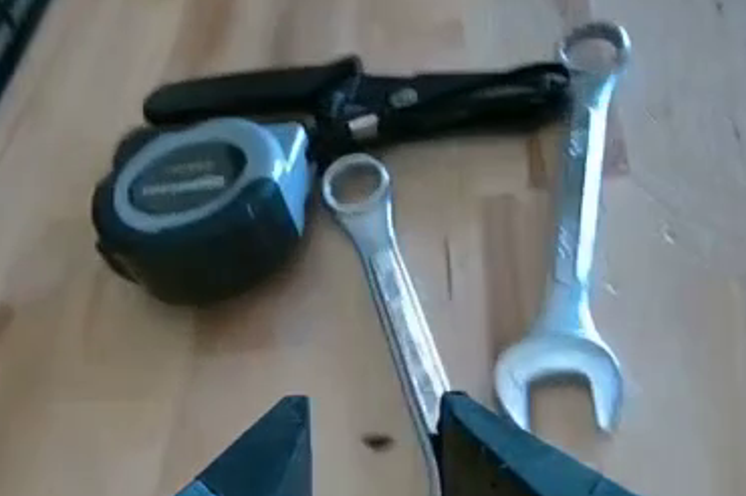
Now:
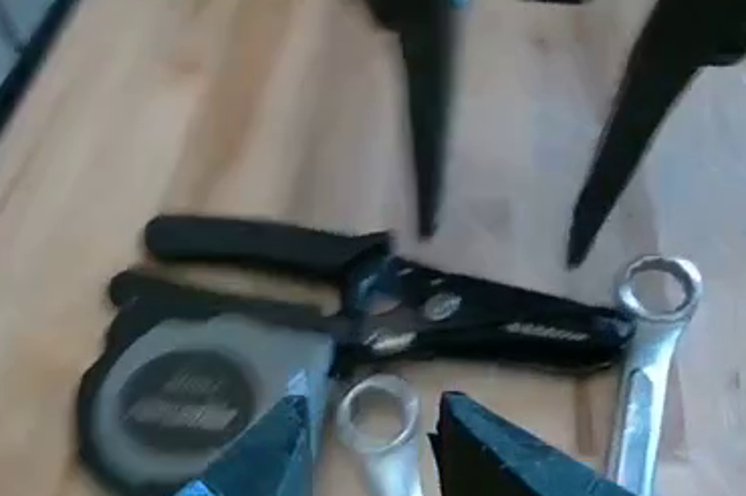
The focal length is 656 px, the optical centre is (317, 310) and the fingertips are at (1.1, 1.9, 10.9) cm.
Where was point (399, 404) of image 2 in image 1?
[373, 172]
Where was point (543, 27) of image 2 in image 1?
out of view
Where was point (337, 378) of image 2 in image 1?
[315, 161]
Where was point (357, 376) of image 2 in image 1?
[334, 161]
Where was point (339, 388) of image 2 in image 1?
[318, 171]
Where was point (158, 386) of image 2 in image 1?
[160, 172]
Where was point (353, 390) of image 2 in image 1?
[331, 168]
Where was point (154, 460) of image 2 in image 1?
[165, 218]
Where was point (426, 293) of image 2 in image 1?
[390, 91]
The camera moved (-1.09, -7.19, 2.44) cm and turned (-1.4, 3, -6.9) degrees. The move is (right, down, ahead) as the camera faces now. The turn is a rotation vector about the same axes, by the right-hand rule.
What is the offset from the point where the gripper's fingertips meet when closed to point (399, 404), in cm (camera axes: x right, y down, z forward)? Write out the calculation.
In image 1: (373, 172)
Lens distortion: small
Without the rotation = (373, 172) rotated by (1.4, -3, 6.9) degrees = (356, 161)
Disparity in y = 161 − 404 = -243 px
Pixels from centre = 161 − 310 = -149 px
Depth = (focal length × move down − pixels from centre × move ahead) ÷ disparity = (656 × (-7.19) − (-149) × 2.44) ÷ (-243) = (-4716.64 − (-363.56)) ÷ (-243) = -4353.08 ÷ (-243) = 17.9 cm
Right of the camera = (x − centre x) × depth ÷ focal length = (399 − 317) × 17.9 ÷ 656 = 2.2 cm
Down from the camera = (y − centre y) × depth ÷ focal length = (404 − 310) × 17.9 ÷ 656 = 2.6 cm
From the fingertips = (right, down, depth) − fingertips = (2.2, 2.6, 17.9) − (1.1, 1.9, 10.9) = (1.1, 0.7, 7.0) cm
Would closing now pinch that exact spot? no
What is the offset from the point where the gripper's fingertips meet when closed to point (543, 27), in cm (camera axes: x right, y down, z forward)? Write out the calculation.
In image 1: out of view, so can't triangulate
Depth ≈ 26.9 cm
Right of the camera = (x − centre x) × depth ÷ focal length = (543 − 317) × 26.9 ÷ 656 = 9.3 cm
Down from the camera = (y − centre y) × depth ÷ focal length = (27 − 310) × 26.9 ÷ 656 = -11.6 cm
From the fingertips = (right, down, depth) − fingertips = (9.3, -11.6, 26.9) − (1.1, 1.9, 10.9) = (8.2, -13.5, 16.0) cm
Would closing now pinch that exact spot? no
